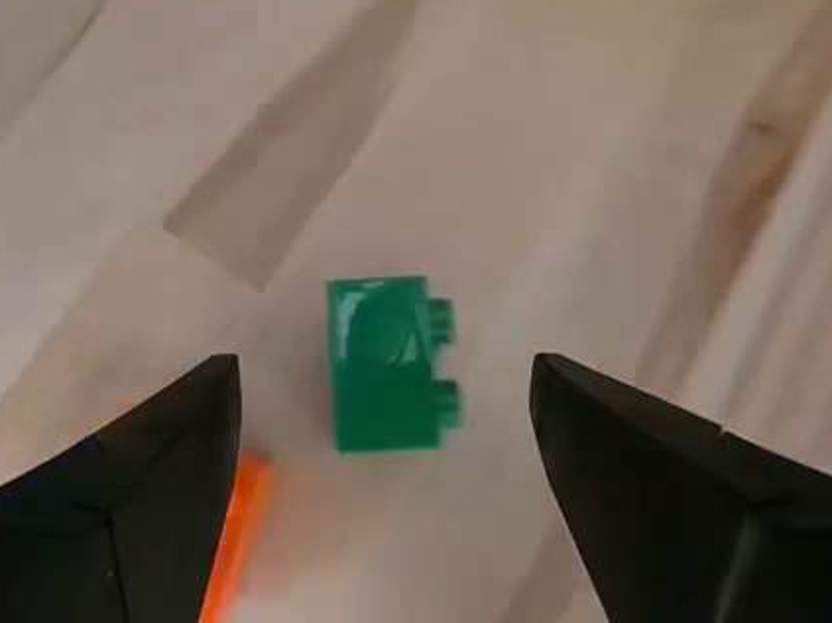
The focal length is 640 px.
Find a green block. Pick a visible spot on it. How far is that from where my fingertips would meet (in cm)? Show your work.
Where the fingertips would meet: at (395, 380), depth: about 10.9 cm
Green block: at (392, 366), depth: about 12.2 cm
Forward = object depth - fingertip depth = 12.2 - 10.9 = 1.3 cm
Right of the fingertips: about 0.1 cm
Down from the fingertips: about 0.0 cm
Total distance = sqrt(forward^2 + right^2 + down^2) = sqrt(1.3^2 + 0.1^2 + 0.0^2) = 1.3 cm
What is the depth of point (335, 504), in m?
0.142
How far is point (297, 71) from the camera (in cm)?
17.2
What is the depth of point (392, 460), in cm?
14.4
